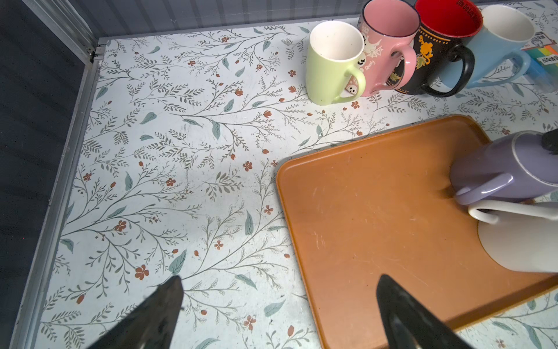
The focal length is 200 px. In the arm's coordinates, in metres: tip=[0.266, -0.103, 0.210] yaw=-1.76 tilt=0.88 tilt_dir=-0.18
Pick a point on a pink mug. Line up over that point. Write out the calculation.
Pink mug: at (388, 24)
Going straight down, the gripper lands at: (278, 274)
Gap right in the picture ≈ 0.183 m
Gap up in the picture ≈ 0.348 m
Picture right, in the arm's axes = (cos(yaw), sin(yaw)) = (cos(-1.76), sin(-1.76)) = (-0.188, -0.982)
Picture up, in the arm's axes = (-sin(yaw), cos(yaw)) = (0.982, -0.188)
Move = gap right × picture right + gap up × picture up = 0.183 × (-0.188, -0.982) + 0.348 × (0.982, -0.188) = (0.307, -0.245) m
New position = tip + move = (0.266, -0.103) + (0.307, -0.245) = (0.573, -0.348) m
Length of the move = √(0.307² + (-0.245)²) = 0.393 m
Lined up already (within 0.02 m)? 0.393 ≥ 0.02, so no
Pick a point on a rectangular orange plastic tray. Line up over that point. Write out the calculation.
Rectangular orange plastic tray: at (375, 216)
Going straight down, the gripper lands at: (278, 274)
Gap right in the picture ≈ 0.149 m
Gap up in the picture ≈ 0.074 m
Picture right, in the arm's axes = (cos(yaw), sin(yaw)) = (cos(-1.76), sin(-1.76)) = (-0.188, -0.982)
Picture up, in the arm's axes = (-sin(yaw), cos(yaw)) = (0.982, -0.188)
Move = gap right × picture right + gap up × picture up = 0.149 × (-0.188, -0.982) + 0.074 × (0.982, -0.188) = (0.045, -0.160) m
New position = tip + move = (0.266, -0.103) + (0.045, -0.160) = (0.311, -0.263) m
Length of the move = √(0.045² + (-0.160)²) = 0.166 m
Lined up already (within 0.02 m)? 0.166 ≥ 0.02, so no
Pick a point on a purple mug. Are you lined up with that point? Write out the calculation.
Purple mug: at (510, 170)
Going straight down, the gripper lands at: (278, 274)
Gap right in the picture ≈ 0.293 m
Gap up in the picture ≈ 0.111 m
Picture right, in the arm's axes = (cos(yaw), sin(yaw)) = (cos(-1.76), sin(-1.76)) = (-0.188, -0.982)
Picture up, in the arm's axes = (-sin(yaw), cos(yaw)) = (0.982, -0.188)
Move = gap right × picture right + gap up × picture up = 0.293 × (-0.188, -0.982) + 0.111 × (0.982, -0.188) = (0.054, -0.309) m
New position = tip + move = (0.266, -0.103) + (0.054, -0.309) = (0.320, -0.412) m
Length of the move = √(0.054² + (-0.309)²) = 0.314 m
Lined up (within 0.02 m)? 0.314 ≥ 0.02, so no
